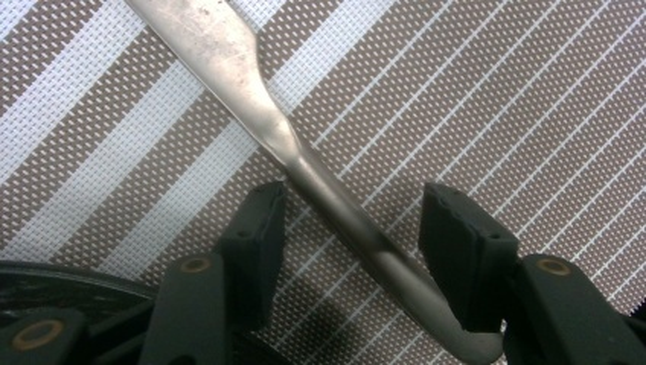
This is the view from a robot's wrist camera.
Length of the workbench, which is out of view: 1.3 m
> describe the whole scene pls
A shiny metal table knife lies diagonally across a woven brown and white striped mat or cloth. Two black gripper fingers are positioned on either side of its handle. Part of a dark, curved-edged object shows at the bottom left.
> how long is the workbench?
The workbench is 1.3 m long.
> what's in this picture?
A metal table knife lying on a brown and white striped woven surface, with black gripper fingers on either side of its handle.
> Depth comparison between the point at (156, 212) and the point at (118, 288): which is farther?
The point at (156, 212)
